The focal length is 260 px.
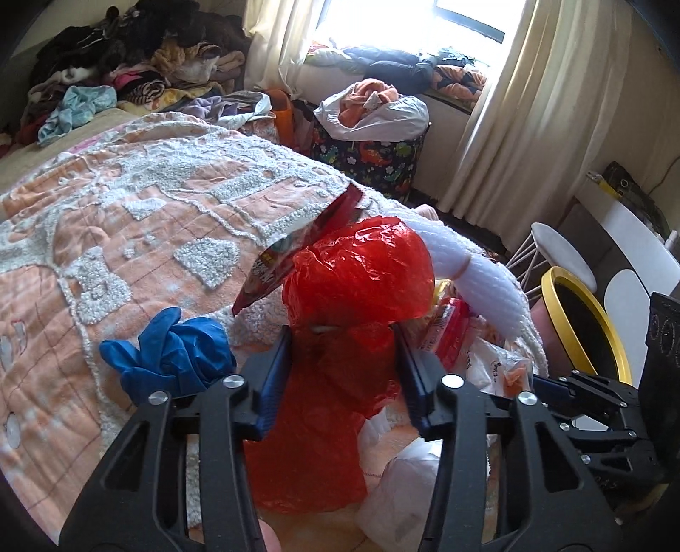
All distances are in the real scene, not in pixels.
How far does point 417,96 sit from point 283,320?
1425 mm

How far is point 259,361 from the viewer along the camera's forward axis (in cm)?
8.9

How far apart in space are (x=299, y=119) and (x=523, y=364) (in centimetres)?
165.4

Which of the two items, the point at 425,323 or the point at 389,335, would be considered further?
the point at 425,323

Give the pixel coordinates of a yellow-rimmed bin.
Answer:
(582, 323)

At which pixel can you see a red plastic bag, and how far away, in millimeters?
(361, 276), 99 millimeters

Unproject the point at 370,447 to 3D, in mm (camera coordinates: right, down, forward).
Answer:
(19, 105, 129)

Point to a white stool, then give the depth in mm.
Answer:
(557, 255), 631 mm

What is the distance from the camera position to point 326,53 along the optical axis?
46.64 inches

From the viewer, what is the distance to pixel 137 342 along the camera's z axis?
126mm

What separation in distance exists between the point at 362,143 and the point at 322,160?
233 millimetres

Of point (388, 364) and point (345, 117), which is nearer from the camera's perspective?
point (388, 364)

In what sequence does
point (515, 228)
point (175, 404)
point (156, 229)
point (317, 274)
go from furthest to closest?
point (515, 228) → point (156, 229) → point (317, 274) → point (175, 404)

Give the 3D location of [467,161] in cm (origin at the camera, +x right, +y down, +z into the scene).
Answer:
(61.6, -52.6, 107.2)

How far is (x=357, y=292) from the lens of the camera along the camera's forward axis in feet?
0.320

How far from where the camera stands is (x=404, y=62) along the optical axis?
3.442 feet

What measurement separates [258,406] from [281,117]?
1.502m

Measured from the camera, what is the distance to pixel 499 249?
1.344 m

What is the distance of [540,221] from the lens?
1.069 m

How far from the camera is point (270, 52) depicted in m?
1.101

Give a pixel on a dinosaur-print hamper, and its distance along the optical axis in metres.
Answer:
[370, 157], 1.014 metres
